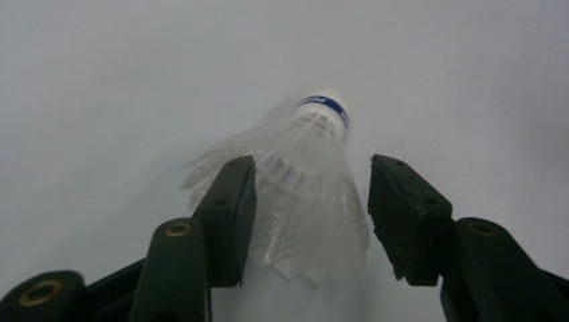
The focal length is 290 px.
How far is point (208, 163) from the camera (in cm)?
13.3
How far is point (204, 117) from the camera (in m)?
0.143
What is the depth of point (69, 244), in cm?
10.9
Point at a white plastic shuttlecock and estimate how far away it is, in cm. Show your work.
Location: (309, 239)
Edge pixels: (253, 130), (335, 277)
Apparent size = √((335 − 253)² + (277 − 130)²) = 168 px
Actual size ≈ 7.6 cm
Depth = focal length × actual size / apparent size = 290 × 7.6 / 168 = 13.1 cm
